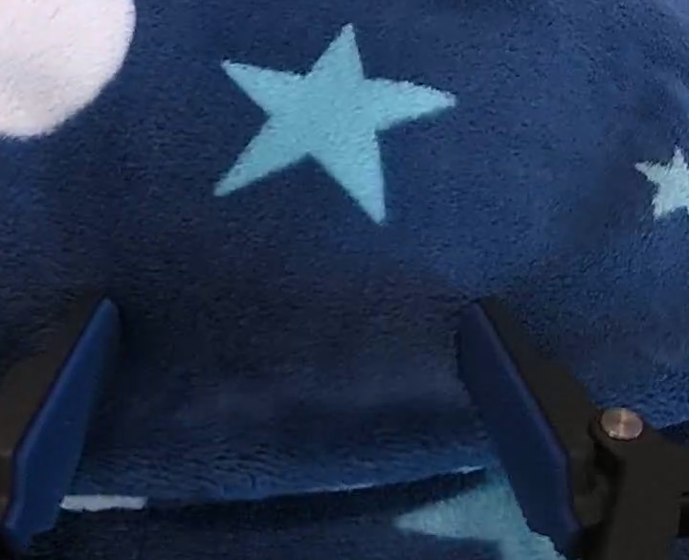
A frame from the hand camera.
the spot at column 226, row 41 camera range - 118mm.
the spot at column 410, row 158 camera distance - 120mm.
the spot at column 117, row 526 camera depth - 93mm.
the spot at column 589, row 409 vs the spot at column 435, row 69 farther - The spot at column 435, row 69.
